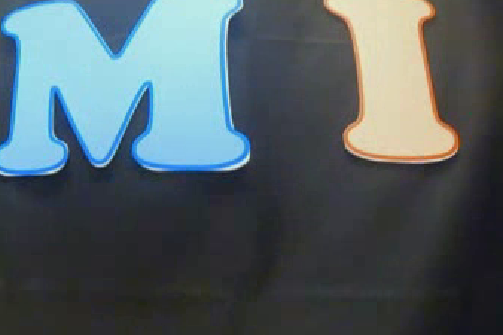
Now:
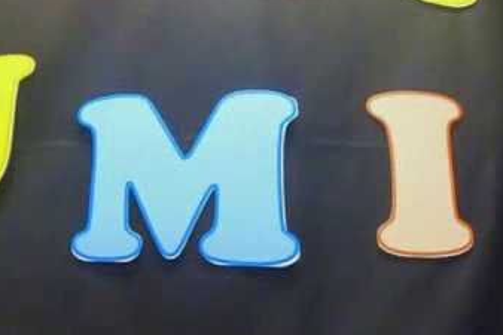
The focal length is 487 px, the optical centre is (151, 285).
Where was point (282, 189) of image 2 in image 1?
[226, 84]
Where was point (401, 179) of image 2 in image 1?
[367, 76]
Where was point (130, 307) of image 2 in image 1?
[59, 227]
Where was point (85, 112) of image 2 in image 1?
[10, 22]
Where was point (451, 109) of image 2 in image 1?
[422, 8]
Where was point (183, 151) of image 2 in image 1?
[114, 50]
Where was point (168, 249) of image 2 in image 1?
[98, 155]
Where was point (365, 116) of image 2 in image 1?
[322, 13]
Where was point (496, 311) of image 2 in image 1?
[489, 234]
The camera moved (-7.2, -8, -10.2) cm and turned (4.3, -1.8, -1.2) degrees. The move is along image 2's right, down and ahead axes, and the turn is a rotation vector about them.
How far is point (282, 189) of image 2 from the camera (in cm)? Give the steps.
Same point in image 1: (226, 84)
Lens distortion: too large to triangulate
Depth by eye ~ 68.3 cm
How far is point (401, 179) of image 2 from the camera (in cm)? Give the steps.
Same point in image 1: (367, 76)
Lens distortion: too large to triangulate
Depth by eye ~ 65.3 cm
